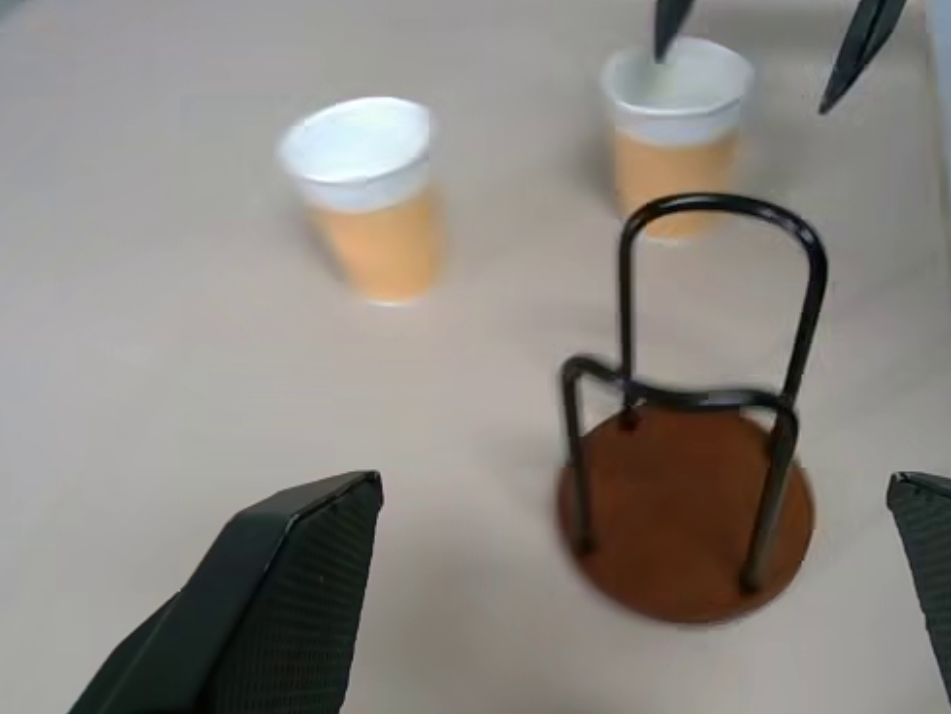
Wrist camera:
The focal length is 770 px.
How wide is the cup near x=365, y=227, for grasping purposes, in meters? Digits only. 0.063
